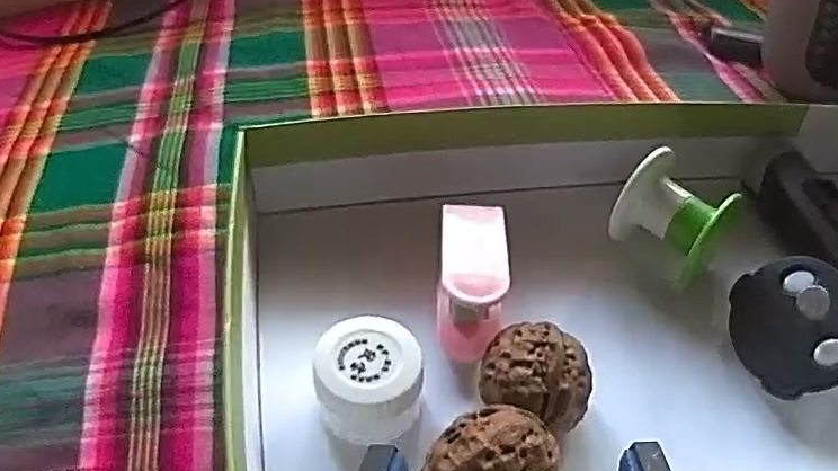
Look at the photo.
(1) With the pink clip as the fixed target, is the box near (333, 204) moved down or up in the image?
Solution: down
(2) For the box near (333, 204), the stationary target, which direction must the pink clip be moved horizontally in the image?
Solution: left
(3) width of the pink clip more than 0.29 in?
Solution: yes
